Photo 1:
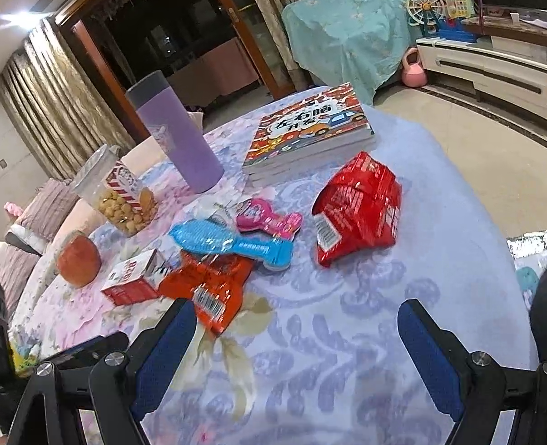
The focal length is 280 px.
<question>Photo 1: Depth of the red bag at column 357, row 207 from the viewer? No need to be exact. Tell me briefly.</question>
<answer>It's about 17 cm away.</answer>
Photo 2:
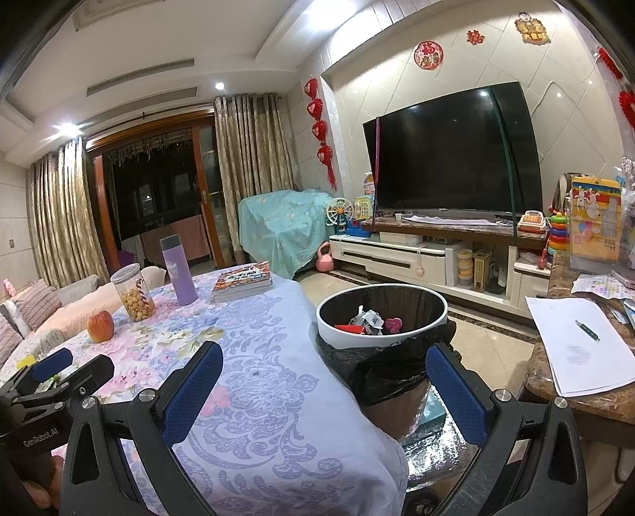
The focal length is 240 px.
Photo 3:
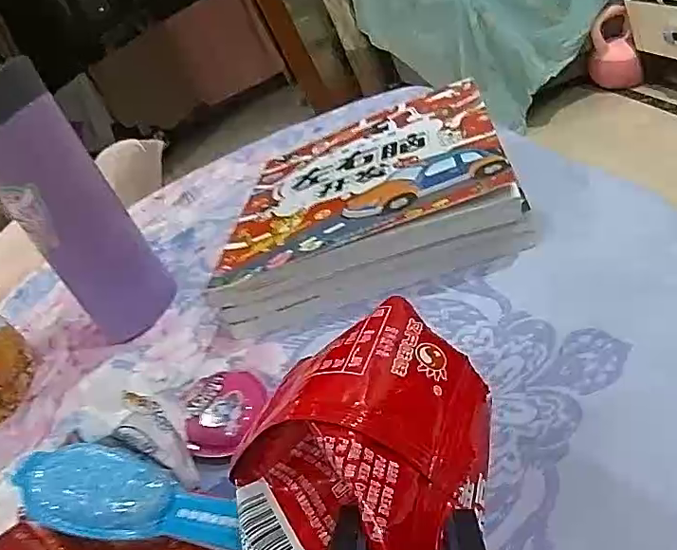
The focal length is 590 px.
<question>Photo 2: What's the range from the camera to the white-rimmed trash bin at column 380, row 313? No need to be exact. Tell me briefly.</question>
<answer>The depth is 46 cm.</answer>
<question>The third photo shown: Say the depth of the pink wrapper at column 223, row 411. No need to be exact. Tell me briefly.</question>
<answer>Looks like 24 cm.</answer>
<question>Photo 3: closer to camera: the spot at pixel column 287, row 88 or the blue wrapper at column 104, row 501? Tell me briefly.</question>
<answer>Going with the blue wrapper at column 104, row 501.</answer>
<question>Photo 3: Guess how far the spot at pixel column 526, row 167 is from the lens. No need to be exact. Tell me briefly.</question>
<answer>Maybe 32 cm.</answer>
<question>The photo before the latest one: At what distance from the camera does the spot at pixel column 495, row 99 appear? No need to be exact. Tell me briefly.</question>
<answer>Roughly 74 cm from the viewpoint.</answer>
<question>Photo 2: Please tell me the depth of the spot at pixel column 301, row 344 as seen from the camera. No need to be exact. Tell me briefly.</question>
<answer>About 34 cm from the camera.</answer>
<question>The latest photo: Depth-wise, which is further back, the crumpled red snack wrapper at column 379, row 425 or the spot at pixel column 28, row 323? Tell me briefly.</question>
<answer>The spot at pixel column 28, row 323 is more distant.</answer>
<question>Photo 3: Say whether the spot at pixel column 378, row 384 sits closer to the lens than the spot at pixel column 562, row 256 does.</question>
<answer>yes</answer>
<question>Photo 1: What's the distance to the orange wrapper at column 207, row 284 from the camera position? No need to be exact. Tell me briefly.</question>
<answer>I'd say 21 cm.</answer>
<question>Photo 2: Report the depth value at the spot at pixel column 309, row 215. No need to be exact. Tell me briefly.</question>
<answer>The depth is 218 cm.</answer>
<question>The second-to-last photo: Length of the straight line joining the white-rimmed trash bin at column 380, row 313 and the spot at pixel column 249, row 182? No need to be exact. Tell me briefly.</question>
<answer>Roughly 269 cm in a straight line.</answer>
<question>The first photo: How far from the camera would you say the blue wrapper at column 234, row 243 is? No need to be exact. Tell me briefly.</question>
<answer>I'd estimate 23 cm.</answer>
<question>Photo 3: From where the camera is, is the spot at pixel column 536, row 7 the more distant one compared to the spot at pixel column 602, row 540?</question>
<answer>yes</answer>
